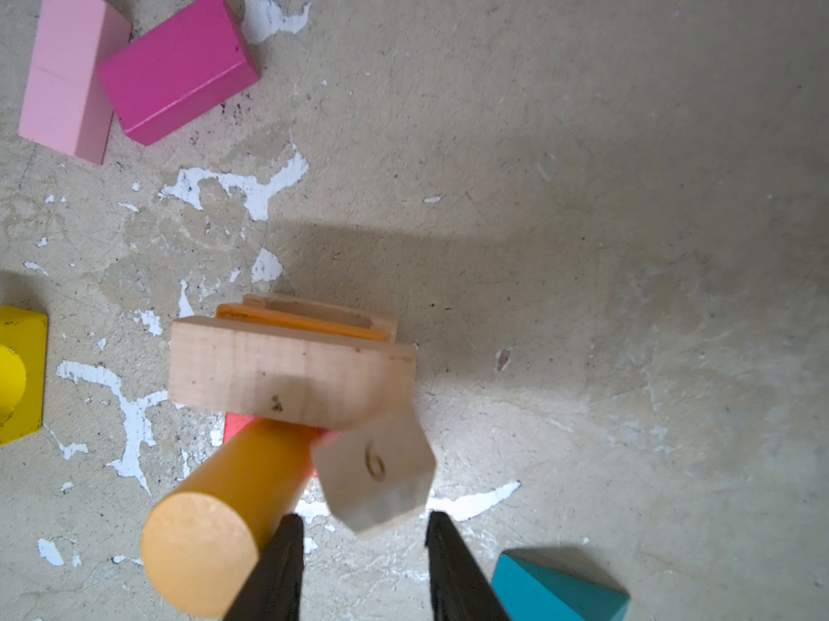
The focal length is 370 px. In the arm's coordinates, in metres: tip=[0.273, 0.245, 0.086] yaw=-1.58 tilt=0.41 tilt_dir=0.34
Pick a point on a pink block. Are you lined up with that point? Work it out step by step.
Pink block: pixel (185, 66)
Going straight down, the gripper lands at: (383, 429)
Offset right in the picture: about -0.078 m
Offset up in the picture: about 0.143 m
Picture right, in the arm's axes = (cos(yaw), sin(yaw)) = (cos(-1.58), sin(-1.58)) = (-0.009, -1.000)
Picture up, in the arm's axes = (-sin(yaw), cos(yaw)) = (1.000, -0.009)
Move = offset right * picture right + offset up * picture up = -0.078 * (-0.009, -1.000) + 0.143 * (1.000, -0.009) = (0.144, 0.077) m
New position = tip + move = (0.273, 0.245) + (0.144, 0.077) = (0.417, 0.322) m
Length of the move = sqrt(0.144^2 + 0.077^2) = 0.163 m
Lined up (within 0.02 m)? 0.163 >= 0.02, so no
